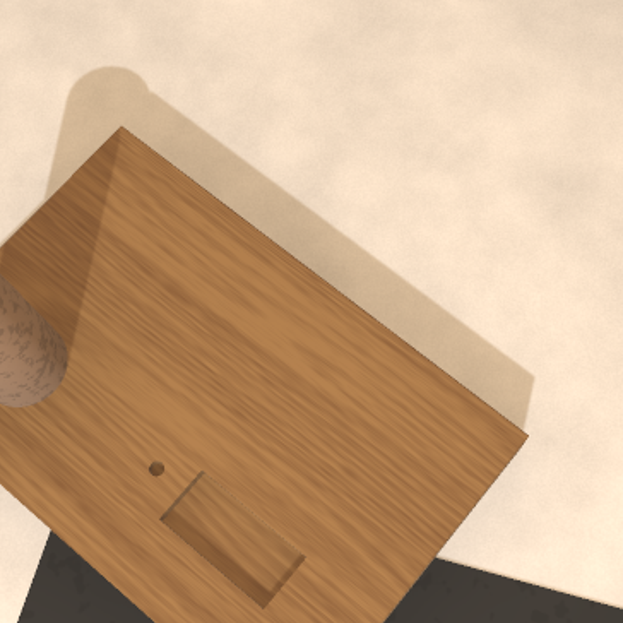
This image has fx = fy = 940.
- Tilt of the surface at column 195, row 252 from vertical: 90°
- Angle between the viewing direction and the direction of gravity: 21°
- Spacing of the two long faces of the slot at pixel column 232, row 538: 2.0 cm
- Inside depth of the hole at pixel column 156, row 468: 0.4 cm
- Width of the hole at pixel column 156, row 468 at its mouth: 0.5 cm
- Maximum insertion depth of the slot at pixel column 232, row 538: 0.5 cm
